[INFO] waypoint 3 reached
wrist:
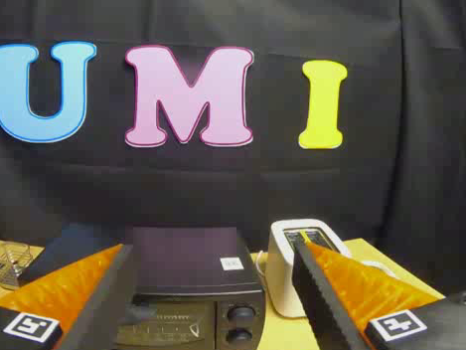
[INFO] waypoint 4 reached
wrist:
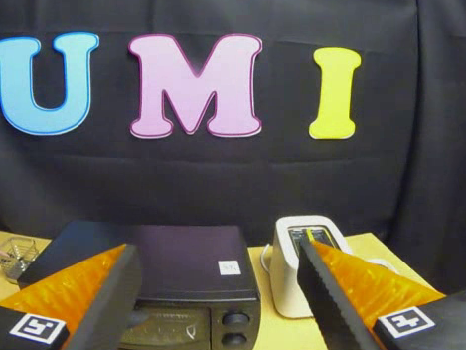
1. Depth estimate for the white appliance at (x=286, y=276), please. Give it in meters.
0.541 metres
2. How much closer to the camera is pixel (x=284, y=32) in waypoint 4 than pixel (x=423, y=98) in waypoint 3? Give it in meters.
0.167 metres
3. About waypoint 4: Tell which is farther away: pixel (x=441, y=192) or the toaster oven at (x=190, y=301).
pixel (x=441, y=192)
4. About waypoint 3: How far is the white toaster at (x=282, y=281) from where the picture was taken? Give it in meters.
0.573 metres
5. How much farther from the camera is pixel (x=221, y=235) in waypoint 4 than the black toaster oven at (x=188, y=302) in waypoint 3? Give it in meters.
0.166 metres
